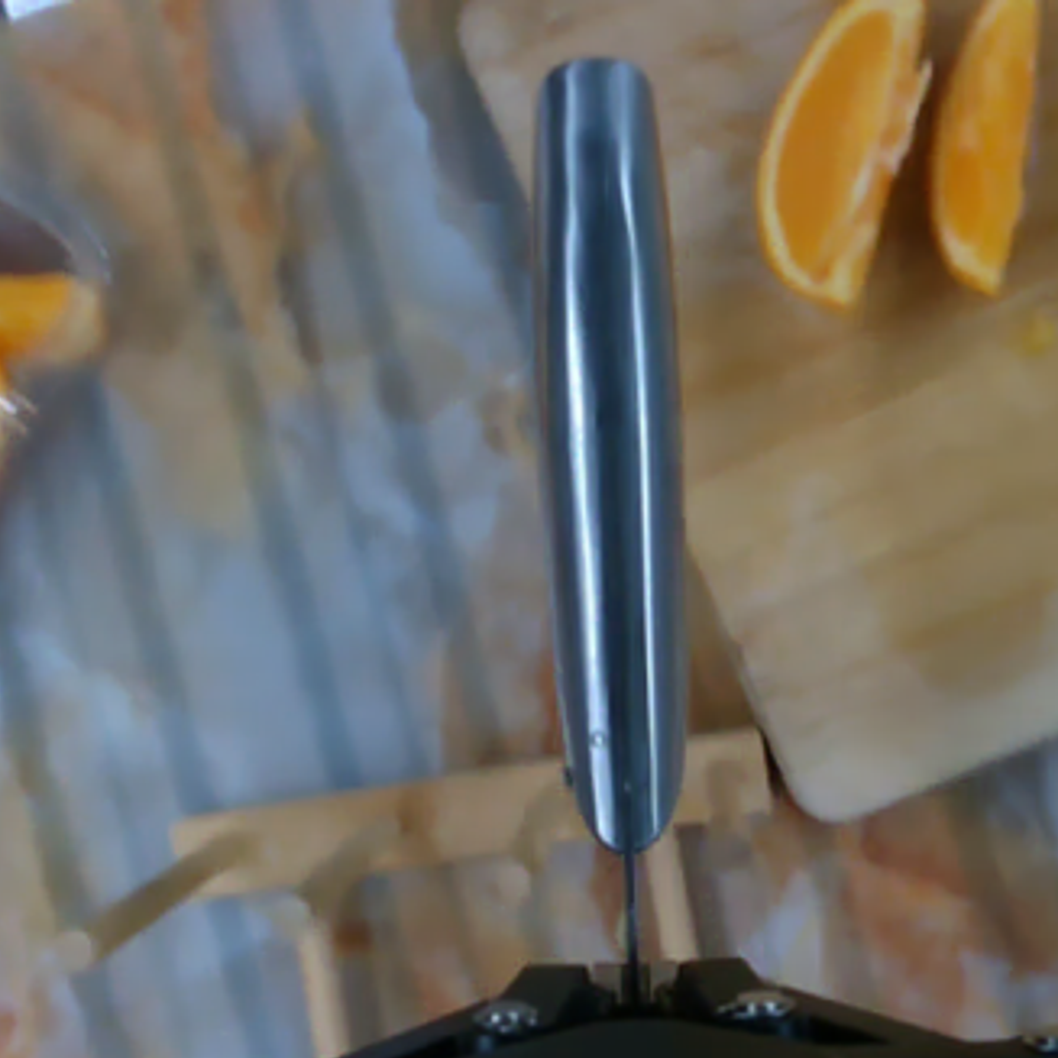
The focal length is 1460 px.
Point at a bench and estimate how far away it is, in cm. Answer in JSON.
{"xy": [276, 554], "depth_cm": 39.8}
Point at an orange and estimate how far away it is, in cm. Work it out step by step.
Pixel: (901, 137)
Opposite edges: (774, 120), (900, 162)
Span in pixels = sqrt((900 - 774)^2 + (162 - 120)^2) = 133 px
True span: about 3.3 cm
Distance from the camera = focal length * true span / span in pixels = 1460 * 3.3 / 133 = 36.2 cm
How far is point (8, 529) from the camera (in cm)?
40.0
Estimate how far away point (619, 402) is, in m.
0.15
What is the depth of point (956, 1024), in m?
0.40
